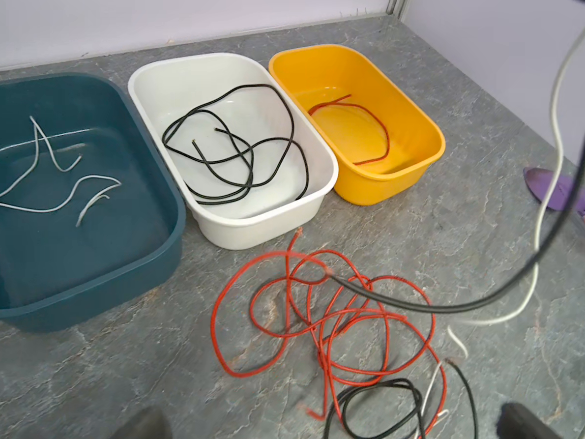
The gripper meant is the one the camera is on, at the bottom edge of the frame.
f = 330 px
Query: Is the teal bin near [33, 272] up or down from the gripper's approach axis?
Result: Down
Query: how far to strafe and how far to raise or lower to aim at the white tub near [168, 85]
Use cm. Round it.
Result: Left by 19 centimetres, up by 6 centimetres
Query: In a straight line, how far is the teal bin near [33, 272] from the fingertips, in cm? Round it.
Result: ~33 centimetres
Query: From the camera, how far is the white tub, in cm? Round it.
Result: ~41 centimetres
